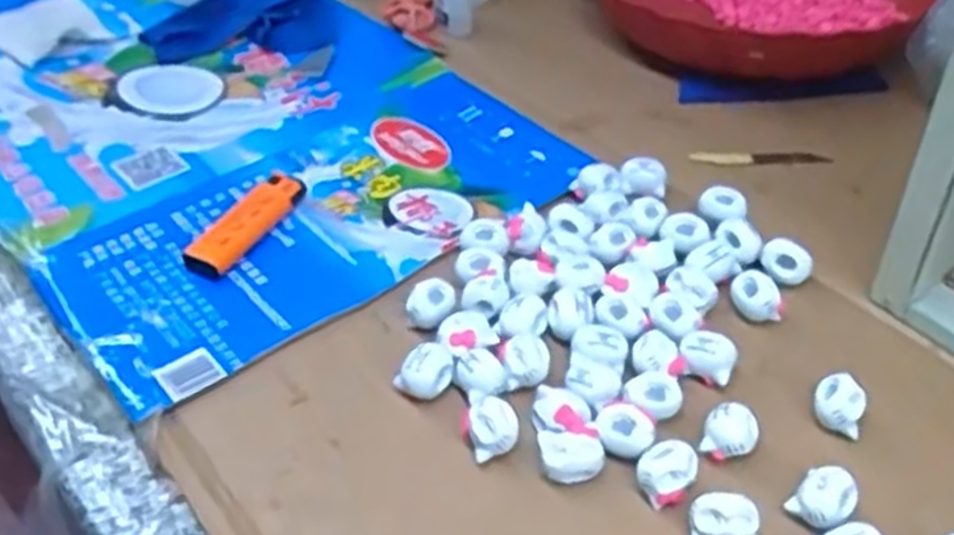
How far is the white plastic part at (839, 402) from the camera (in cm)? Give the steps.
Edge pixels: (846, 372), (847, 438)
True size parallel to the image plane ≈ 2.9 cm
Size in the image = sqrt((847 - 846)^2 + (438 - 372)^2) = 66 px
Focal length ≈ 940 px
Depth = focal length * true size / size in the image = 940 * 2.9 / 66 = 41.3 cm
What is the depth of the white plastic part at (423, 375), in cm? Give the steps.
Edge pixels: (393, 377), (453, 377)
True size parallel to the image plane ≈ 2.7 cm
Size in the image = 453 - 393 = 60 px
Depth = focal length * true size / size in the image = 940 * 2.7 / 60 = 42.3 cm
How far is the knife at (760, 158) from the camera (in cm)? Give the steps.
Edge pixels: (689, 160), (830, 158)
True size parallel to the image plane ≈ 8.6 cm
Size in the image = sqrt((830 - 689)^2 + (160 - 158)^2) = 141 px
Depth = focal length * true size / size in the image = 940 * 8.6 / 141 = 57.3 cm
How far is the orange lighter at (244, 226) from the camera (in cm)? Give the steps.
Edge pixels: (194, 270), (296, 178)
True size parallel to the image plane ≈ 7.5 cm
Size in the image = sqrt((296 - 194)^2 + (270 - 178)^2) = 137 px
Depth = focal length * true size / size in the image = 940 * 7.5 / 137 = 51.5 cm
